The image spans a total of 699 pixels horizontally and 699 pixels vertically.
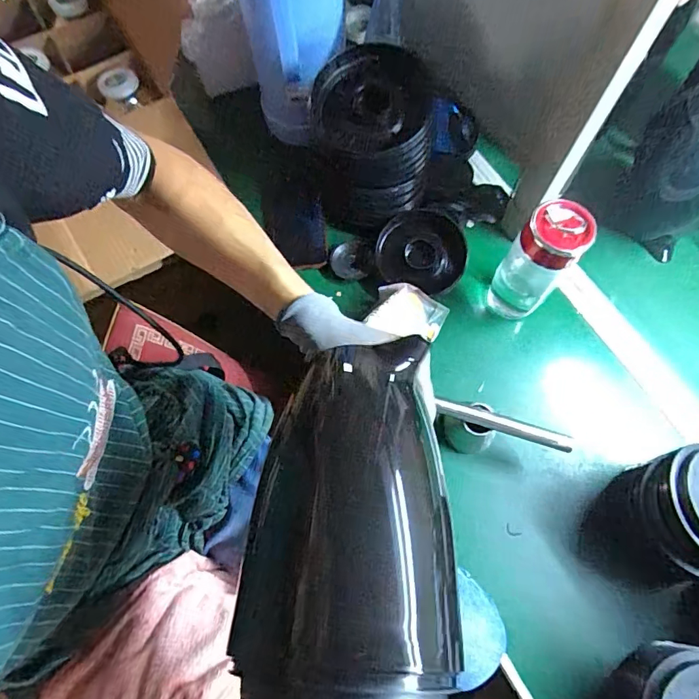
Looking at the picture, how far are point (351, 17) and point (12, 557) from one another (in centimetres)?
93.3

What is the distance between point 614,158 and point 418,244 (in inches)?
16.28

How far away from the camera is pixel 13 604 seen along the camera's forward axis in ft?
0.89

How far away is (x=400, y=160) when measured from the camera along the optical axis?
0.56 meters

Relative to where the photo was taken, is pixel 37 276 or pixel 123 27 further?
pixel 123 27

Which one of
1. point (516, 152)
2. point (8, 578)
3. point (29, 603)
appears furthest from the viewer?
point (516, 152)

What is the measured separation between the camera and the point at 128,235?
2.048 feet

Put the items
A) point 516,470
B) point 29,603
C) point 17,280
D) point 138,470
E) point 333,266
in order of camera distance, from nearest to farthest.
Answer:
point 17,280, point 29,603, point 138,470, point 516,470, point 333,266

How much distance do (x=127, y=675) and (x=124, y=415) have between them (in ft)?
0.71

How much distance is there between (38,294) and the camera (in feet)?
0.82

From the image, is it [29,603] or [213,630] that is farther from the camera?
[213,630]

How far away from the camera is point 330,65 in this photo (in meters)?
0.56

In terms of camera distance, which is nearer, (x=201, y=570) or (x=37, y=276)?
(x=37, y=276)

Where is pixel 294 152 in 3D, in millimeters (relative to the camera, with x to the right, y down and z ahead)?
(-84, -301, 703)

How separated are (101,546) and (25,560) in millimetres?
112

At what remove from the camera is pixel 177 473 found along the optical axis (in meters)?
0.43

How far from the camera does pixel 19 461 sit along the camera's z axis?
24.5cm

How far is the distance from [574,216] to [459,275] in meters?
0.18

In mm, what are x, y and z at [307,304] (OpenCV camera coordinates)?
(-33, -35, 362)

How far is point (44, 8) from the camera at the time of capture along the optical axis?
29.83 inches

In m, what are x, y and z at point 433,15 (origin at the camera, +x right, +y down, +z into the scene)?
(0.113, -0.450, 0.622)

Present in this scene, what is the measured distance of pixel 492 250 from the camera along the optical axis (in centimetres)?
66.4

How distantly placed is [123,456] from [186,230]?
7.84 inches
